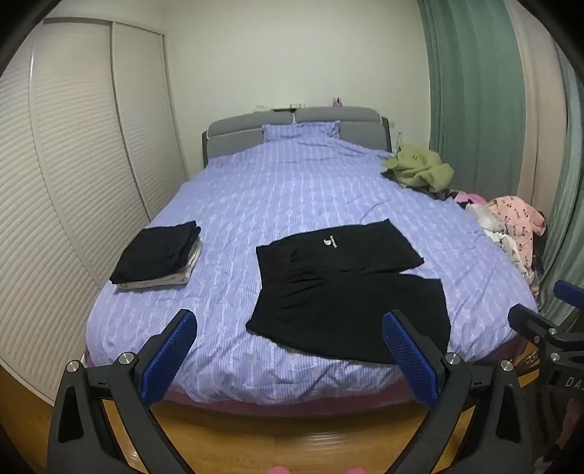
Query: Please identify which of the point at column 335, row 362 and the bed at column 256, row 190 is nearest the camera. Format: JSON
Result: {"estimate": "point at column 335, row 362"}
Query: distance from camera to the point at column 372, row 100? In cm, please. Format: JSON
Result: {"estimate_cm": 194}
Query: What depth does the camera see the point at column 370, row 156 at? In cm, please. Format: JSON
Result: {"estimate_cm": 166}
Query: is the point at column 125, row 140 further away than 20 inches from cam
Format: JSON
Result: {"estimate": true}
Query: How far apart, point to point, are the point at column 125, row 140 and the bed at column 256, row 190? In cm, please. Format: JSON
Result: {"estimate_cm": 135}
